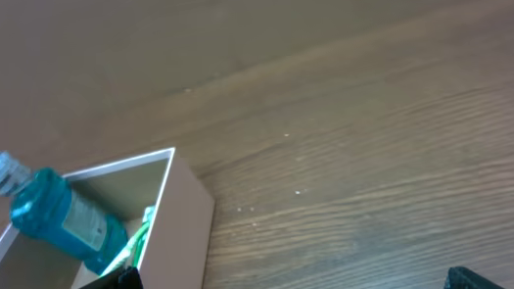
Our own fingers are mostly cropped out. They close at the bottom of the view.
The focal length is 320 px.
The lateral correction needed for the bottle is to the left.
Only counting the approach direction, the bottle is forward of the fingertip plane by 0.19 meters.
